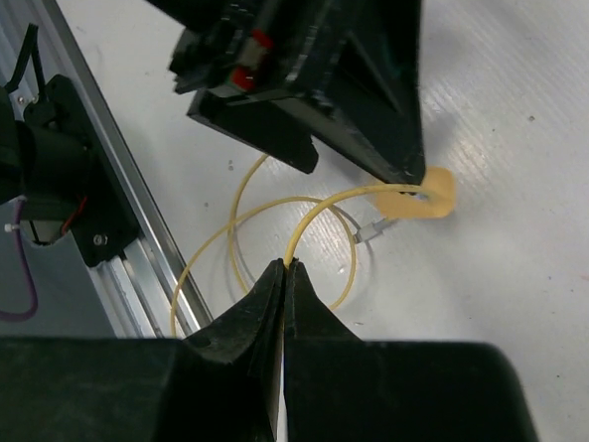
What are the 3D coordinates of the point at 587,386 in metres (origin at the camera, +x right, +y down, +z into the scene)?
(0.175, 0.099, 0.228)

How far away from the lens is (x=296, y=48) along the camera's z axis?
0.355ft

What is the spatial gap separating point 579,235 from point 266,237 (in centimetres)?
21.3

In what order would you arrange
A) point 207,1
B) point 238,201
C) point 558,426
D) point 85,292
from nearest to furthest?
point 207,1 < point 558,426 < point 238,201 < point 85,292

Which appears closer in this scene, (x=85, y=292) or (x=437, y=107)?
(x=437, y=107)

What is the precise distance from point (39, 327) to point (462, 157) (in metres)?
0.442

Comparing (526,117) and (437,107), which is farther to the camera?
(437,107)

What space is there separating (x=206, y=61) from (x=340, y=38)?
4.9cm

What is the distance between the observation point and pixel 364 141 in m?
0.136

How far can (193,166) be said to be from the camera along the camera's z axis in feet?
1.138

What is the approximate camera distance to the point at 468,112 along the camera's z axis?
260mm

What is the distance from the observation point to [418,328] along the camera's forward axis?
0.877ft

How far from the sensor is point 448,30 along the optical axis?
26.7 cm

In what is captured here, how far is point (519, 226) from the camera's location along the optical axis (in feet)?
0.805

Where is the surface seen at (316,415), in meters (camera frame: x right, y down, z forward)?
(0.002, 0.015, 0.030)

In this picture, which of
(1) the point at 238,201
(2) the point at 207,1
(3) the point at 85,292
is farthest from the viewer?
(3) the point at 85,292

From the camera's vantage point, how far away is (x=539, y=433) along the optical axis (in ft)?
0.777

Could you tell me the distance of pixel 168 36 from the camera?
0.363 metres

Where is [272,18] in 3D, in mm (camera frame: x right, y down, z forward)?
(-7, -64, 124)

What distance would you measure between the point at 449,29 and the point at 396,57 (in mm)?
162

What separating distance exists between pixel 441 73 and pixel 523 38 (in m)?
0.053

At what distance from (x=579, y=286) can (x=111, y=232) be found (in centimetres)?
37.0

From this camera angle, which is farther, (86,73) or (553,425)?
(86,73)
